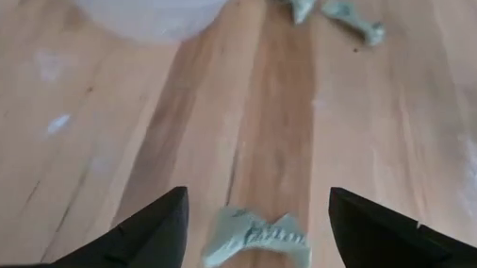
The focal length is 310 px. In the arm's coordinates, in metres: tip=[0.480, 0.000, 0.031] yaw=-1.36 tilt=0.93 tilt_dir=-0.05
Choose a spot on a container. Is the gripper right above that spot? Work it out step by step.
Container: pixel (156, 8)
Going straight down, the gripper lands at: (237, 218)
Gap right in the picture ≈ -0.049 m
Gap up in the picture ≈ 0.093 m
Picture right, in the arm's axes = (cos(yaw), sin(yaw)) = (cos(-1.36), sin(-1.36)) = (0.209, -0.978)
Picture up, in the arm's axes = (-sin(yaw), cos(yaw)) = (0.978, 0.209)
Move = gap right × picture right + gap up × picture up = -0.049 × (0.209, -0.978) + 0.093 × (0.978, 0.209) = (0.081, 0.067) m
Goal = tip + move = (0.480, 0.000) + (0.081, 0.067) = (0.561, 0.067) m
Length of the move = √(0.081² + 0.067²) = 0.105 m
Lined up (within 0.02 m)? 0.105 ≥ 0.02, so no
